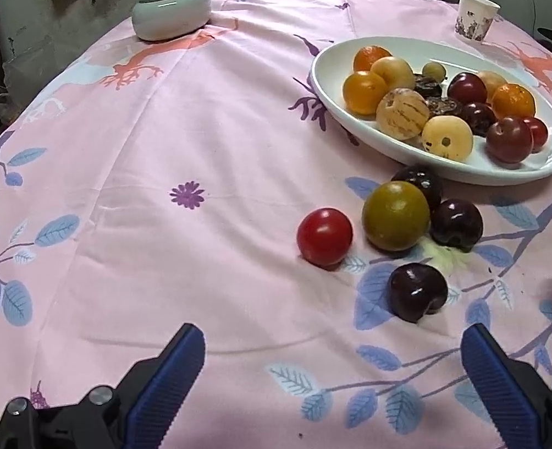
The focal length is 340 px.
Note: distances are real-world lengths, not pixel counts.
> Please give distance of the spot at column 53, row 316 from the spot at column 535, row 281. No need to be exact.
304 millimeters
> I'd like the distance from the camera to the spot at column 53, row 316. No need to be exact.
171 millimeters
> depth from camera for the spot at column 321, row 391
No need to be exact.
142 millimeters
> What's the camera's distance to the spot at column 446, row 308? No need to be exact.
162 millimeters
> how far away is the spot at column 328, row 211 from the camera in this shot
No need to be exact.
184 millimeters
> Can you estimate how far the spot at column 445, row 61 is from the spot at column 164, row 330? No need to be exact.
398 millimeters
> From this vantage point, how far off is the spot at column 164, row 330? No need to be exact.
167 millimeters
